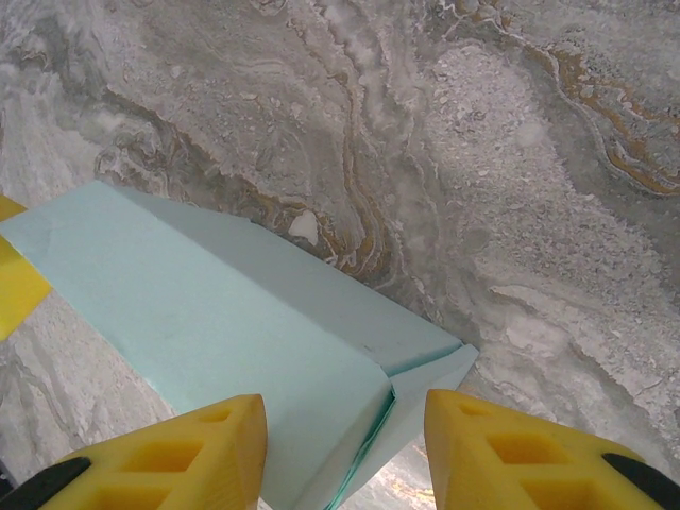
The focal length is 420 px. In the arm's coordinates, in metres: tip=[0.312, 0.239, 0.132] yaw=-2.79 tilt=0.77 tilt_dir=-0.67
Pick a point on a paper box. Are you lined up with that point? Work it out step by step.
Paper box: pixel (216, 307)
Where the gripper would land, going straight down: (361, 407)
Gap right in the picture ≈ -0.047 m
Gap up in the picture ≈ 0.027 m
Picture right, in the arm's axes = (cos(yaw), sin(yaw)) = (cos(-2.79), sin(-2.79)) = (-0.939, -0.344)
Picture up, in the arm's axes = (-sin(yaw), cos(yaw)) = (0.344, -0.939)
Move = gap right × picture right + gap up × picture up = -0.047 × (-0.939, -0.344) + 0.027 × (0.344, -0.939) = (0.053, -0.009) m
Target = tip + move = (0.312, 0.239) + (0.053, -0.009) = (0.365, 0.230) m
Length of the move = √(0.053² + (-0.009)²) = 0.054 m
Lined up (within 0.02 m)? 0.054 ≥ 0.02, so no
